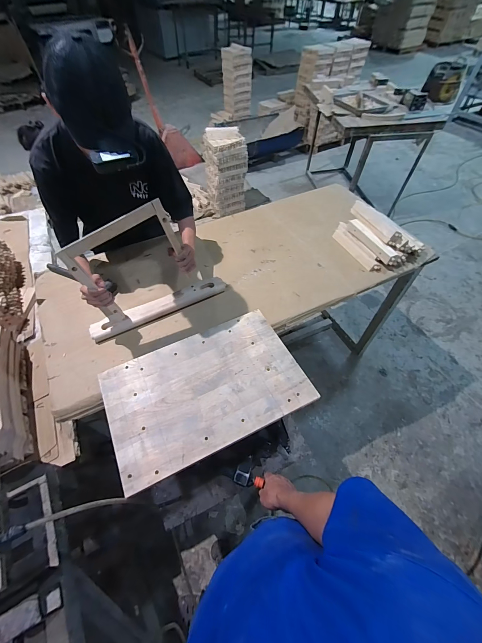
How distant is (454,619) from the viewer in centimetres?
15.3

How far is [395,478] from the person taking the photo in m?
1.324

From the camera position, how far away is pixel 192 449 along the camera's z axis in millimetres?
657

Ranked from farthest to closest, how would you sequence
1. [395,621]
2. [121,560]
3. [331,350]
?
[331,350] → [121,560] → [395,621]

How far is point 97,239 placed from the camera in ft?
2.259

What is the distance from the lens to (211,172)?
228.8 centimetres

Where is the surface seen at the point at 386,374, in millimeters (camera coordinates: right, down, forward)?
(914, 345, 1696)

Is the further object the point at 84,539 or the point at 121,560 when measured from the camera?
the point at 84,539

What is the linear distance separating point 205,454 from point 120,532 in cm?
78.1

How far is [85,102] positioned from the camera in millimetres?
597

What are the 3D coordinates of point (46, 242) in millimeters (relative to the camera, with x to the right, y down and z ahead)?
(-1033, -411, 1395)

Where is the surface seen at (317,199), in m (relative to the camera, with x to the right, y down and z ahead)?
(0.392, -0.625, 1.425)

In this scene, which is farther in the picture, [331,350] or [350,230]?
[331,350]

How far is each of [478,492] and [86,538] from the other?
6.064 ft

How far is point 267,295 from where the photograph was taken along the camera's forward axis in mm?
1018

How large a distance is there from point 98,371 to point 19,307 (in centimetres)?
53.0

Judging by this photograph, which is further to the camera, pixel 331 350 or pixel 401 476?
pixel 331 350

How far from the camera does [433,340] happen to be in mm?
1846

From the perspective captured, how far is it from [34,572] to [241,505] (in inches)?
36.64

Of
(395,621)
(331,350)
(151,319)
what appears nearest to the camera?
(395,621)

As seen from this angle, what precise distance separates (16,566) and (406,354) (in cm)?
204.7

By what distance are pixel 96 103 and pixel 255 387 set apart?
77.8cm

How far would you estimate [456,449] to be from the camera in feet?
4.645
